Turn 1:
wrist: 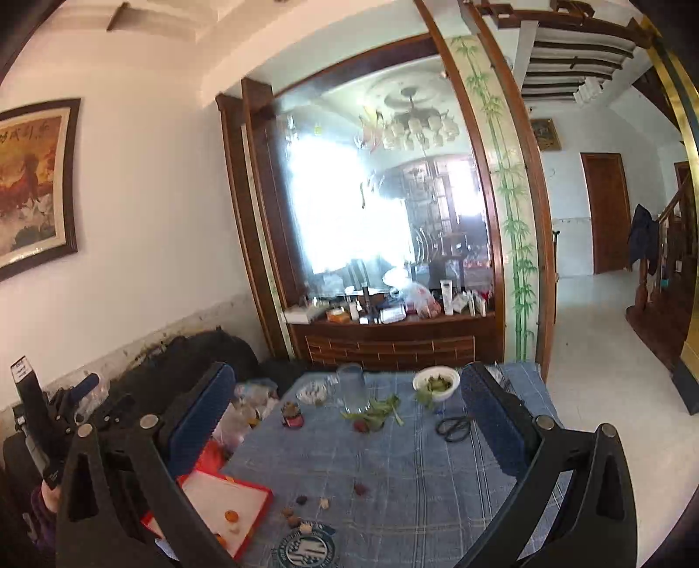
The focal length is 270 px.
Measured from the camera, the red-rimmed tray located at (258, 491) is 49.8 cm away.
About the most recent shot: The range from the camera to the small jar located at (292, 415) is 75.1 cm.
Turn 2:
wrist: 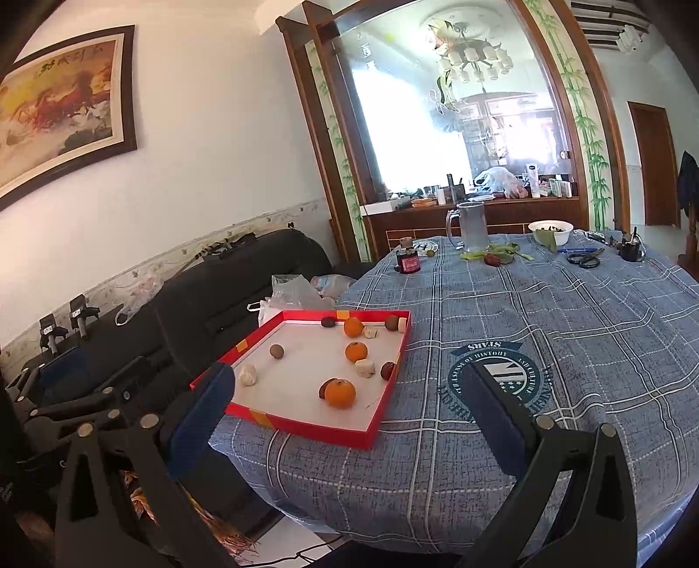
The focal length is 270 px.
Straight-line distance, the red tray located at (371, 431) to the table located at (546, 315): 33.6 cm.
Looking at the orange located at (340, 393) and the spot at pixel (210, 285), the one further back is the spot at pixel (210, 285).
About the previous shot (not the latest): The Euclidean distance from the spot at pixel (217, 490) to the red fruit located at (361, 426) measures 44.7 cm.
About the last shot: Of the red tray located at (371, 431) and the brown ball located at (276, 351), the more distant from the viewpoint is the brown ball.
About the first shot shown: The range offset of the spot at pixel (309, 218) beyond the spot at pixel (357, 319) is 22.3 cm.
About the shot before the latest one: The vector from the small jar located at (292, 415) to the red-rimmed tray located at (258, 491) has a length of 28.1 cm.
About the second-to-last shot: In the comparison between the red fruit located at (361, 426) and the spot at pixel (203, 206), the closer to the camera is the red fruit located at (361, 426).
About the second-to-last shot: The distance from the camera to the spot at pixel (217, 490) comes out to 48.7 cm.
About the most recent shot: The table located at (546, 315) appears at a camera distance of 34.8 cm.
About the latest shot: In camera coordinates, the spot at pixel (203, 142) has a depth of 119.8 cm.
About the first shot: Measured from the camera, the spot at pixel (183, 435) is 6.6 cm away.
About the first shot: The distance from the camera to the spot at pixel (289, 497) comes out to 48.5 cm.
